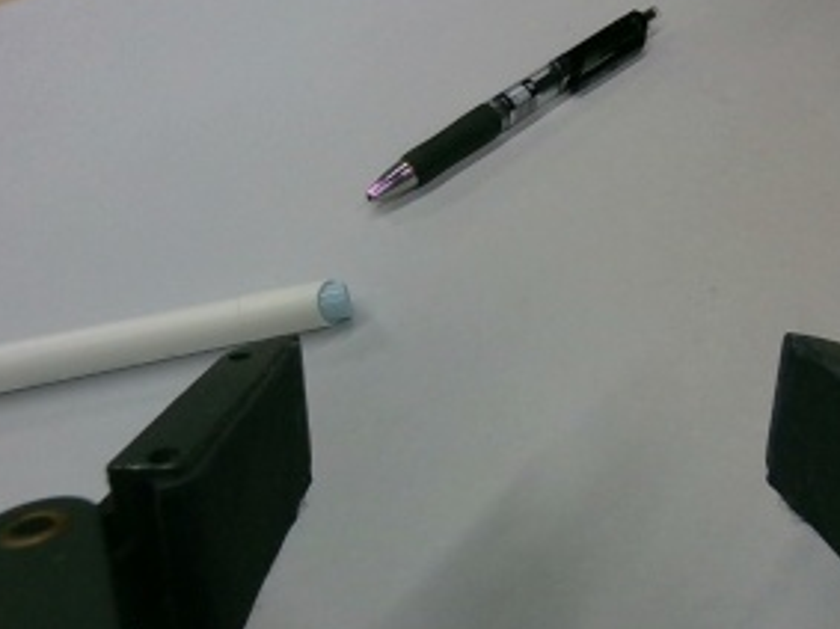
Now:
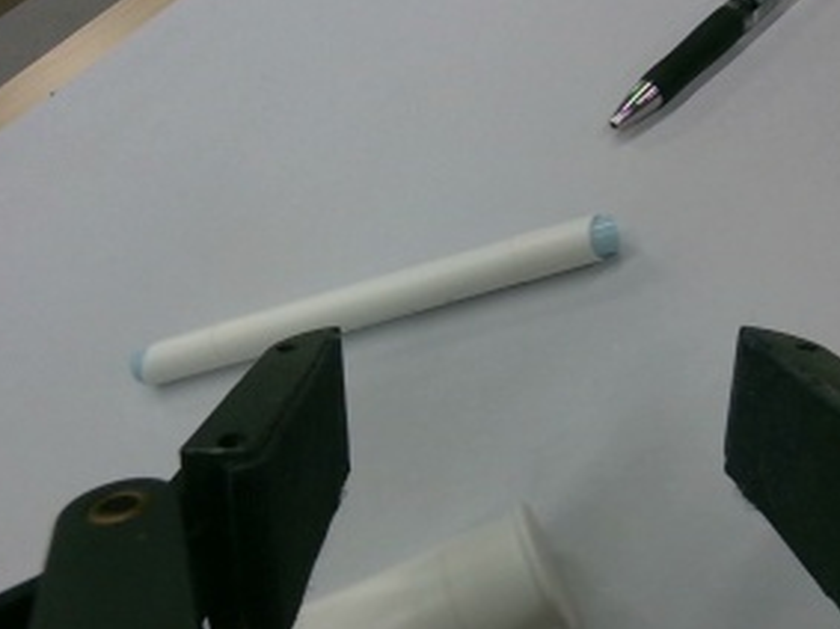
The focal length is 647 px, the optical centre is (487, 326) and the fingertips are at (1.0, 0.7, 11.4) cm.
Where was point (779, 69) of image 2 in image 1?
[529, 166]
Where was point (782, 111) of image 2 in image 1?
[526, 202]
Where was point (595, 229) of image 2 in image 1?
[327, 294]
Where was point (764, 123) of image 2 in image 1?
[509, 211]
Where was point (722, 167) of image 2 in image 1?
[465, 247]
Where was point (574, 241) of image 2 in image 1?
[303, 304]
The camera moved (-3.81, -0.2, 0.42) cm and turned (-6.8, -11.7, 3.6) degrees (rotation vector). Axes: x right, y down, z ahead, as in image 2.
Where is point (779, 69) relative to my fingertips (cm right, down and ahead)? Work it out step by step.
Same point in image 1: (529, 166)
Lens distortion: small
Without the rotation = (529, 166) rotated by (6.8, 11.7, -3.6) degrees = (656, 67)
Disparity in x = 656 - 779 = -123 px
Pixels from centre = 656 - 487 = 169 px
Depth = (focal length · move right - pixels from centre · move ahead) / disparity = (647 · (-3.81) - 169 · 0.42) / (-123) = (-2465.07 - 70.98) / (-123) = -2536.05 / (-123) = 20.6 cm
Right of the camera = (x - centre x) · depth / focal length = (779 - 487) · 20.6 / 647 = 9.3 cm
Down from the camera = (y - centre y) · depth / focal length = (69 - 326) · 20.6 / 647 = -8.2 cm
Offset = (right, down, depth) - fingertips = (9.3, -8.2, 20.6) - (1.0, 0.7, 11.4) = (8.3, -8.9, 9.2) cm
Between the fingers? no
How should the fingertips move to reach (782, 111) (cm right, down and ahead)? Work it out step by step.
Same point in image 1: (526, 202)
Lens distortion: small
Without the rotation = (526, 202) rotated by (6.8, 11.7, -3.6) degrees = (655, 108)
Disparity in x = 655 - 782 = -127 px
Pixels from centre = 655 - 487 = 168 px
Depth = (focal length · move right - pixels from centre · move ahead) / disparity = (647 · (-3.81) - 168 · 0.42) / (-127) = (-2465.07 - 70.56) / (-127) = -2535.63 / (-127) = 20.0 cm
Right of the camera = (x - centre x) · depth / focal length = (782 - 487) · 20.0 / 647 = 9.1 cm
Down from the camera = (y - centre y) · depth / focal length = (111 - 326) · 20.0 / 647 = -6.6 cm
Offset = (right, down, depth) - fingertips = (9.1, -6.6, 20.0) - (1.0, 0.7, 11.4) = (8.1, -7.3, 8.6) cm
Between the fingers? no
